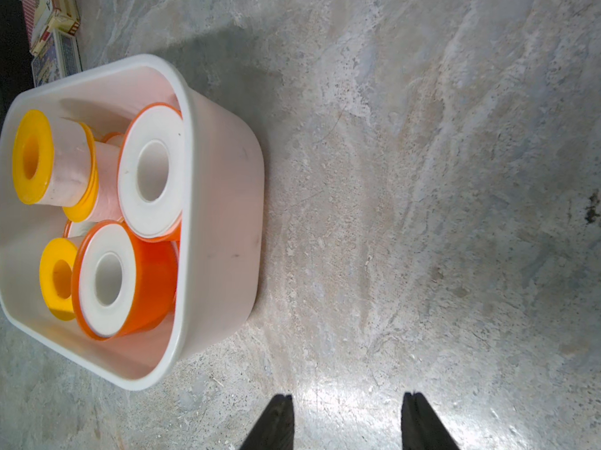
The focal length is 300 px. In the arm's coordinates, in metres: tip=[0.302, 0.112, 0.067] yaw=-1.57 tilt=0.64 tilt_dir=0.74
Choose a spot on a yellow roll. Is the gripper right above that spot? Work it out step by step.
Yellow roll: at (63, 248)
Spot straight below the gripper: (400, 343)
Gap right in the picture ≈ -0.245 m
Gap up in the picture ≈ 0.041 m
Picture right, in the arm's axes = (cos(yaw), sin(yaw)) = (cos(-1.57), sin(-1.57)) = (0.001, -1.000)
Picture up, in the arm's axes = (-sin(yaw), cos(yaw)) = (1.000, 0.001)
Move = gap right * picture right + gap up * picture up = -0.245 * (0.001, -1.000) + 0.041 * (1.000, 0.001) = (0.041, 0.245) m
Target = tip + move = (0.302, 0.112) + (0.041, 0.245) = (0.343, 0.357) m
Length of the move = sqrt(0.041^2 + 0.245^2) = 0.248 m
Lined up (within 0.02 m)? 0.248 >= 0.02, so no
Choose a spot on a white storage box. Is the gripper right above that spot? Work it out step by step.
White storage box: at (101, 98)
Spot straight below the gripper: (400, 343)
Gap right in the picture ≈ -0.194 m
Gap up in the picture ≈ 0.137 m
Picture right, in the arm's axes = (cos(yaw), sin(yaw)) = (cos(-1.57), sin(-1.57)) = (0.001, -1.000)
Picture up, in the arm's axes = (-sin(yaw), cos(yaw)) = (1.000, 0.001)
Move = gap right * picture right + gap up * picture up = -0.194 * (0.001, -1.000) + 0.137 * (1.000, 0.001) = (0.137, 0.194) m
Target = tip + move = (0.302, 0.112) + (0.137, 0.194) = (0.439, 0.306) m
Length of the move = sqrt(0.137^2 + 0.194^2) = 0.237 m
Lined up (within 0.02 m)? 0.237 >= 0.02, so no
